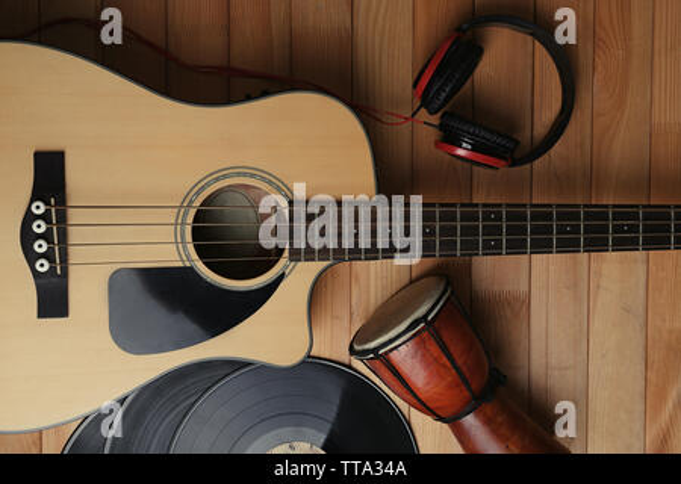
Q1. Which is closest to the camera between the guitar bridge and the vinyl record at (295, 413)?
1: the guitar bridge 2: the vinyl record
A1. 1

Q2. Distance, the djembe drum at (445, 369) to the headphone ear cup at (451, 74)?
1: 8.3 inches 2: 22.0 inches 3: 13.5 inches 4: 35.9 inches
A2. 3

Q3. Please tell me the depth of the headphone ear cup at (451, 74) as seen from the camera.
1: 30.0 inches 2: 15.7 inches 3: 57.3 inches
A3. 1

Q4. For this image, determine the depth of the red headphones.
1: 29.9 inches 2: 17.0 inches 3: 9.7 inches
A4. 1

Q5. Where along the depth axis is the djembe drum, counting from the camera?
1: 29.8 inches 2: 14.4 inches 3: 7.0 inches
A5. 1

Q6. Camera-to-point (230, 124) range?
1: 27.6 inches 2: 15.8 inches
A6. 1

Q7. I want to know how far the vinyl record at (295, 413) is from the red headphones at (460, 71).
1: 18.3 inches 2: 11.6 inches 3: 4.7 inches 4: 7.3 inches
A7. 1

